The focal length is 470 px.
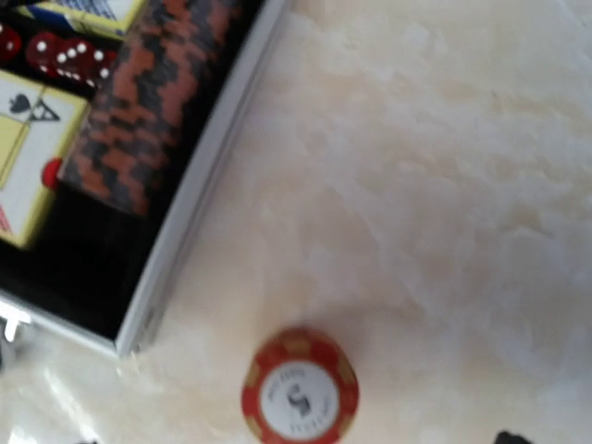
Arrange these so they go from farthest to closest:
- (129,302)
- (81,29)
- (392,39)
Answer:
1. (392,39)
2. (81,29)
3. (129,302)

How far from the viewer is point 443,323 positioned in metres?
0.19

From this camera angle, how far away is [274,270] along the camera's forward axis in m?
0.19

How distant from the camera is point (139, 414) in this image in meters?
0.18

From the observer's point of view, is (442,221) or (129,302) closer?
(129,302)

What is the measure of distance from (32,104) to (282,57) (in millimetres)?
111

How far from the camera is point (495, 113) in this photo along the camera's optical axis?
0.21 meters

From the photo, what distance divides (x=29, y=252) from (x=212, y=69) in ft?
0.33

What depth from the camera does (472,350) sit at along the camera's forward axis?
7.43 inches

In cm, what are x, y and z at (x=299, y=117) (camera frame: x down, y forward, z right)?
(-4.6, 20.5, 0.3)

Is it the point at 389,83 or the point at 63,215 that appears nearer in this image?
the point at 63,215

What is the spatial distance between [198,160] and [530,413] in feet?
0.57

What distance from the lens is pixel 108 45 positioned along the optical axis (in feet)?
0.62

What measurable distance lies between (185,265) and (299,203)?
54 millimetres

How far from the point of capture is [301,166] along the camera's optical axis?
201 mm

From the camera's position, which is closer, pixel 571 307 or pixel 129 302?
pixel 129 302

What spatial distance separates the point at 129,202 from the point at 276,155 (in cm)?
6.9

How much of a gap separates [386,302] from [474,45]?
13.0 cm

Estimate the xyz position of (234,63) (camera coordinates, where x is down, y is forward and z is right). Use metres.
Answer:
(-0.062, 0.178, -0.022)

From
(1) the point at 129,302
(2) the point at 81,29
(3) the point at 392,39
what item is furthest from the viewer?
(3) the point at 392,39

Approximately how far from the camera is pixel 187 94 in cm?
16.7

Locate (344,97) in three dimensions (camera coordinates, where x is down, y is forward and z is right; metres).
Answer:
(-0.056, 0.206, 0.024)

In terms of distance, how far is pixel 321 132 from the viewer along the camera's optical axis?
20.3cm
